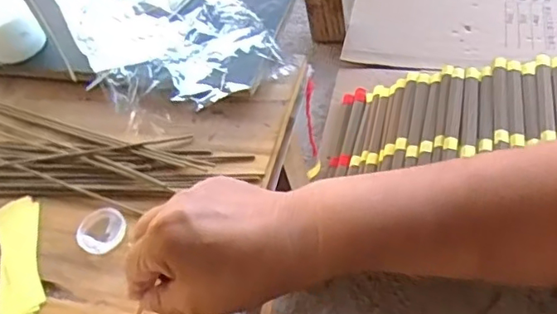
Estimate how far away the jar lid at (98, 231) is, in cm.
45.6
